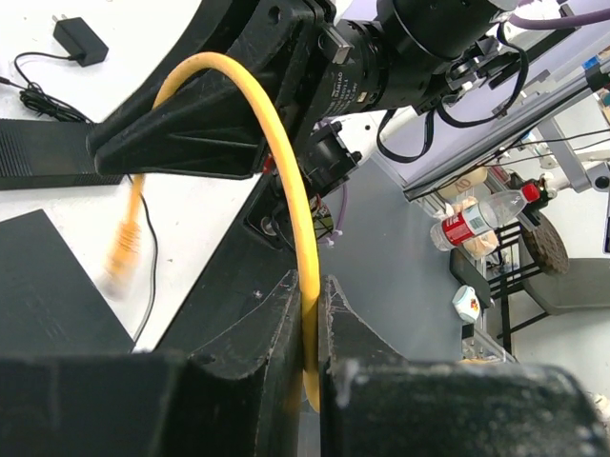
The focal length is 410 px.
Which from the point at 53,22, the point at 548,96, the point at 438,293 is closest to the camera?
the point at 53,22

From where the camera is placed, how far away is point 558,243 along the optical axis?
1.89m

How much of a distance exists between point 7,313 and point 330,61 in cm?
33.5

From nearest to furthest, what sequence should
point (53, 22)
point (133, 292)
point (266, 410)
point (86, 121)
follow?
1. point (266, 410)
2. point (133, 292)
3. point (86, 121)
4. point (53, 22)

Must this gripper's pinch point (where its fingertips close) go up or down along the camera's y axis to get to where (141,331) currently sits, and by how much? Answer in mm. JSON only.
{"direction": "down", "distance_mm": 88}

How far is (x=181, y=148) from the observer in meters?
0.21

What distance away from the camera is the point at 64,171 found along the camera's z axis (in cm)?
42.6

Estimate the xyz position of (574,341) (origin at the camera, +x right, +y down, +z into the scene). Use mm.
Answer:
(1526, 640, 2229)

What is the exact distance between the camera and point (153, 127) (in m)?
0.20

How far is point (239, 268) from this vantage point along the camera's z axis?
21.27 inches

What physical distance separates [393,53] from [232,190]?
0.39m

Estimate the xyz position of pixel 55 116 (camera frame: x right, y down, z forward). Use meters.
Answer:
(-0.271, -0.122, 0.463)

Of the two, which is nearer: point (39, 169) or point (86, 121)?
point (39, 169)

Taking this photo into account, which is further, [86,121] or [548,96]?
[548,96]

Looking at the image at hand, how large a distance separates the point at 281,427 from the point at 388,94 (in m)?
0.22

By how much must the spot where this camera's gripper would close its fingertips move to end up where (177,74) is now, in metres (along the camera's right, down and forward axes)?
(-0.062, -0.090, 0.046)

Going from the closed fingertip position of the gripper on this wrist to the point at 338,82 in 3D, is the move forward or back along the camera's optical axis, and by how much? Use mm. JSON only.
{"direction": "forward", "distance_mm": 60}

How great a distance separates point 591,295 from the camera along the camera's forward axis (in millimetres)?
2134

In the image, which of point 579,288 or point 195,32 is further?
point 579,288

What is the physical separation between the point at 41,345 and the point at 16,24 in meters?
0.38

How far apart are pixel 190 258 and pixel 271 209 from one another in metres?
0.15

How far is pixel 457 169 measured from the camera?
827 mm

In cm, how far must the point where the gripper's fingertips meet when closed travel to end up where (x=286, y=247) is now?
45.9

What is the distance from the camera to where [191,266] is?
1.639 feet

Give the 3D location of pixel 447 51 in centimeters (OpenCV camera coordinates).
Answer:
(7.9, -9.7, 22.3)

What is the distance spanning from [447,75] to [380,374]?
0.29 meters

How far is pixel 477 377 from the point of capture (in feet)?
0.10
